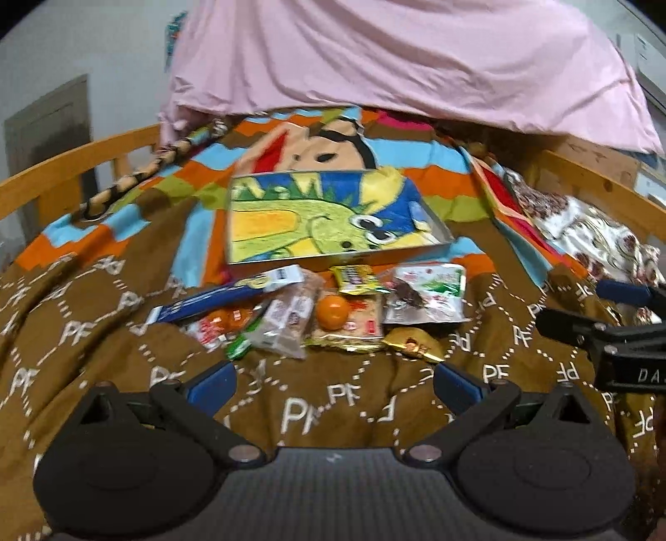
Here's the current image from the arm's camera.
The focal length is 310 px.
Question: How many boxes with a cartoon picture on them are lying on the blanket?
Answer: Just one

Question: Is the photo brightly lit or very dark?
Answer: Brightly lit

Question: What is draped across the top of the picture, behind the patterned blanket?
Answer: A plain light pink cloth is draped there.

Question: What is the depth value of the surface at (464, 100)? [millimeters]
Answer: 653 millimeters.

